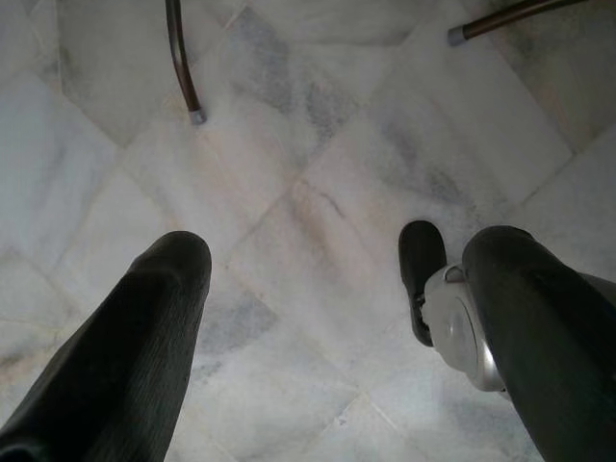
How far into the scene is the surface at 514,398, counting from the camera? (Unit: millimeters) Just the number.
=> 80
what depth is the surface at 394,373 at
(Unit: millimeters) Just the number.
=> 609
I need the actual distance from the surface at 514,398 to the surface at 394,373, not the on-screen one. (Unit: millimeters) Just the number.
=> 569
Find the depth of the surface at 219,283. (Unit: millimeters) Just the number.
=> 647
